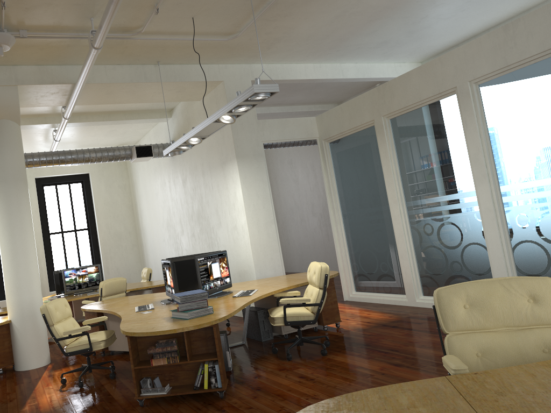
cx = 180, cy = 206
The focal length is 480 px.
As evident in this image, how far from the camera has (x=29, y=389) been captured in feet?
19.0

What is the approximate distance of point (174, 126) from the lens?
10638mm

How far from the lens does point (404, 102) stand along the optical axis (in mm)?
6958

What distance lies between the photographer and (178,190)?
10877 mm

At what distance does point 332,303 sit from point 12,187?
490cm

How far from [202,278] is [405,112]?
3.98 m

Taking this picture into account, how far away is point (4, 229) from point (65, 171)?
7.15m

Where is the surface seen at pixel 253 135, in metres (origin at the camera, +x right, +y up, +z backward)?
(1.28, 1.24, -8.34)

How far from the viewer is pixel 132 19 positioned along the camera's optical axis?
6200 mm

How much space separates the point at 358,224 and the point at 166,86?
4.06 meters

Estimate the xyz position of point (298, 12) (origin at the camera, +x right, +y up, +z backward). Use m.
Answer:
(1.67, 2.74, -6.73)

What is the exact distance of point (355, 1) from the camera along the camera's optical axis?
262 inches

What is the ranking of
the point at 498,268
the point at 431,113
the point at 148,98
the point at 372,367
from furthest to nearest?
the point at 148,98
the point at 431,113
the point at 498,268
the point at 372,367

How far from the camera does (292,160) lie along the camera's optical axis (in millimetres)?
14579

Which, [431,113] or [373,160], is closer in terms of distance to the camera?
[431,113]

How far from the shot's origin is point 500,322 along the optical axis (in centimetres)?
262

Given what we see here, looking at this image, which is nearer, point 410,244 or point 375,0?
point 375,0

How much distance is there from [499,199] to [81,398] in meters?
5.48

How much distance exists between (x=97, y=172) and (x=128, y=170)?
0.95m

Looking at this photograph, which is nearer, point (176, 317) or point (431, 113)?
point (176, 317)

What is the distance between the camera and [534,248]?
5575mm

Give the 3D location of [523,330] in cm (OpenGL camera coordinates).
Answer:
(186, -68, -259)

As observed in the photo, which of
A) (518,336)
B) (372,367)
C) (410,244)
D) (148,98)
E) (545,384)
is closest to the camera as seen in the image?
(545,384)
